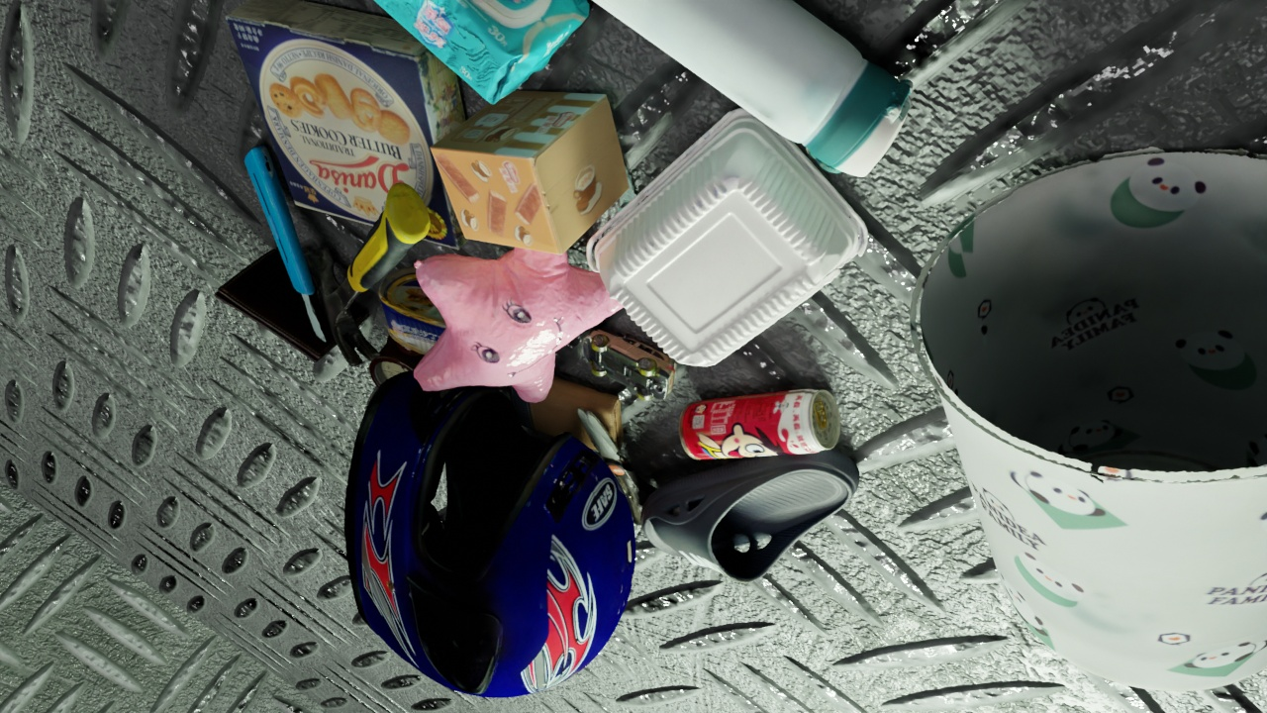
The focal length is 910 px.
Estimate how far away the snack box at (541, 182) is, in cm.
65.1
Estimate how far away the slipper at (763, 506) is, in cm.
85.7
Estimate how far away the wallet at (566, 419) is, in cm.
91.1
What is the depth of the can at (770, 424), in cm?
77.9
